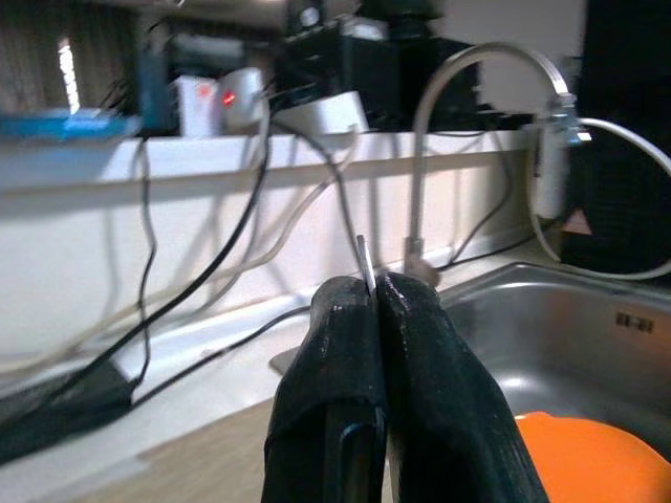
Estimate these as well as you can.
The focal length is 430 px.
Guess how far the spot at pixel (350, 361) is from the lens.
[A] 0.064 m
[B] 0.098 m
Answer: A
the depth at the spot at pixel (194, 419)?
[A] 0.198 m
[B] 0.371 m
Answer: B
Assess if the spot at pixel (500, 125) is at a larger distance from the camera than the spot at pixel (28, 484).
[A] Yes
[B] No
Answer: A
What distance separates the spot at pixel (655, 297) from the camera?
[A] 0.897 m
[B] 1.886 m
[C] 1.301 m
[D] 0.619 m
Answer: D
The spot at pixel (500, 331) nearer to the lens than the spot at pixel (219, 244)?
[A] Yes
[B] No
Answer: B
